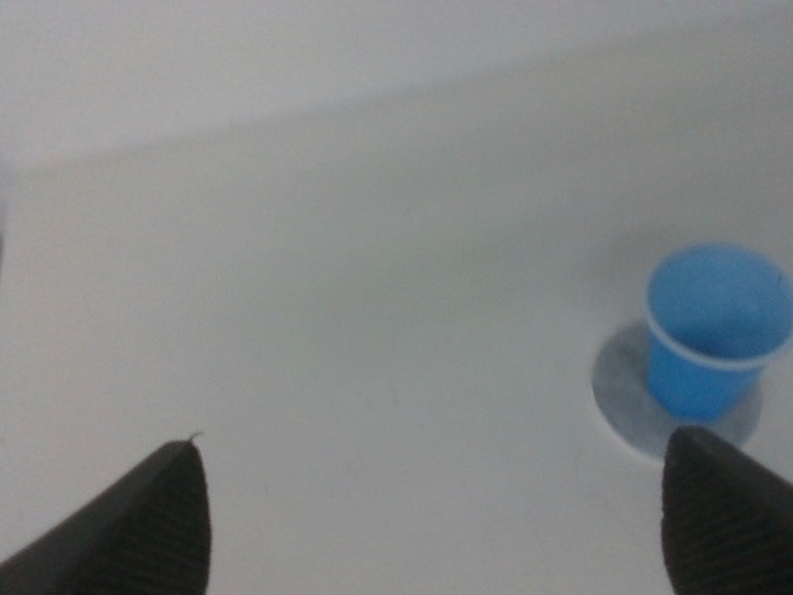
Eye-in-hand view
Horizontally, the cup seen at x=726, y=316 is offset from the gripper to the right.
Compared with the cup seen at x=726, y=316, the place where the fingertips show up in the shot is lower.
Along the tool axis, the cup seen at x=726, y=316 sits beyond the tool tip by 0.251 m.
